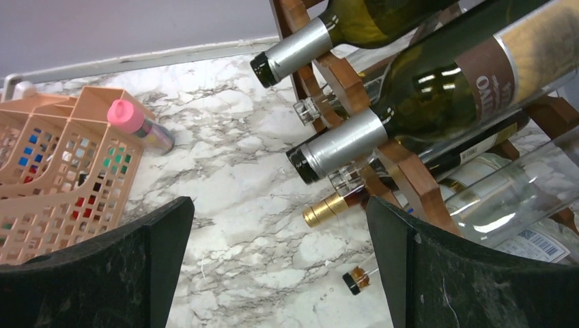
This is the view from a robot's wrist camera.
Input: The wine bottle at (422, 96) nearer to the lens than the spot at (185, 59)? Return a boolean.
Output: true
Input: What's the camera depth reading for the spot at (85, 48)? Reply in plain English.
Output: From the lens, the spot at (85, 48) is about 607mm away.
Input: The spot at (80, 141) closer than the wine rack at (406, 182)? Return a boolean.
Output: false
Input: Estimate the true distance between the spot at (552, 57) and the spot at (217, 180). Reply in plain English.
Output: A straight line from the spot at (552, 57) to the spot at (217, 180) would be 442mm long.
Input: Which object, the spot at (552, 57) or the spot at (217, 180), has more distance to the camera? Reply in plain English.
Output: Between the spot at (217, 180) and the spot at (552, 57), the one that lies farther from the camera is the spot at (217, 180).
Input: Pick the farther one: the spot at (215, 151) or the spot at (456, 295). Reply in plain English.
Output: In terms of distance to the camera, between the spot at (215, 151) and the spot at (456, 295) the larger belongs to the spot at (215, 151).
